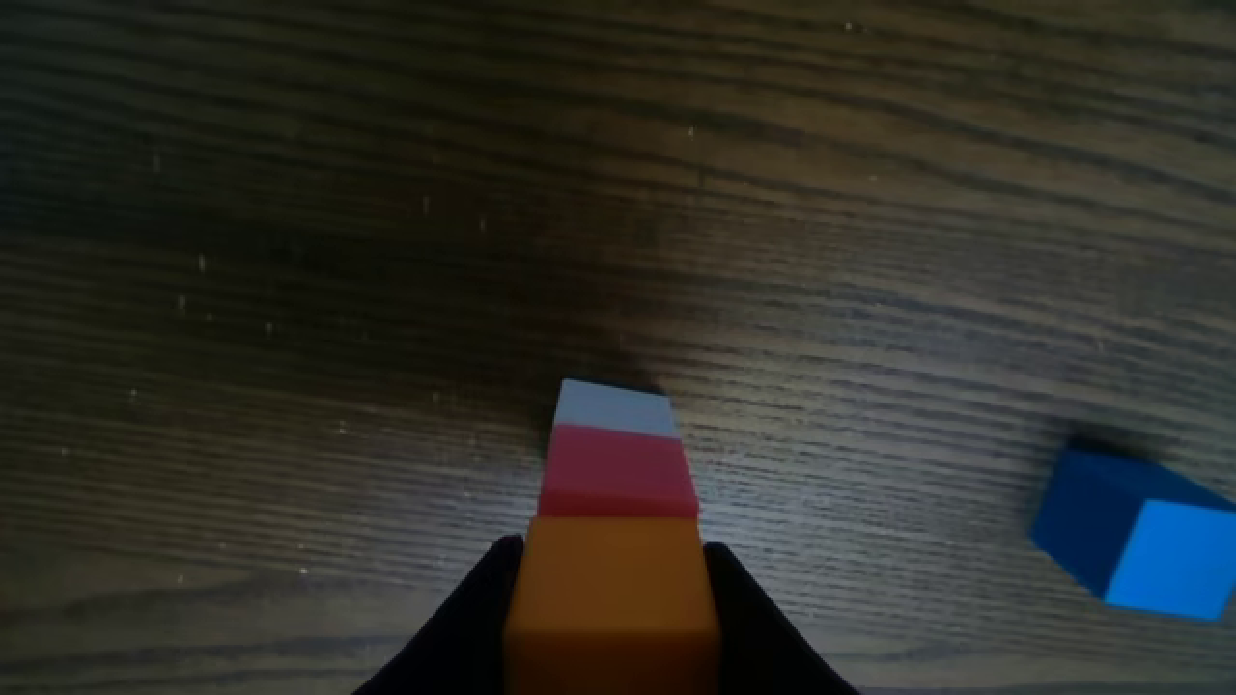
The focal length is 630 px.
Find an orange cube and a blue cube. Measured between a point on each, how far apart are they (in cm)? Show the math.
Orange cube: pixel (611, 618), depth ≈ 7.6 cm
Blue cube: pixel (1134, 528), depth ≈ 13.0 cm
Gap in the image plane ≈ 11.1 cm
Depth gap = 13.0 - 7.6 = 5.4 cm
Straight-line distance = √(gap in the image plane² + depth gap²) = √(11.1² + 5.4²) = 12.3 cm
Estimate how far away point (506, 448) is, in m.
0.154
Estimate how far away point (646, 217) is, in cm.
14.0
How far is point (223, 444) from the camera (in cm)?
15.4
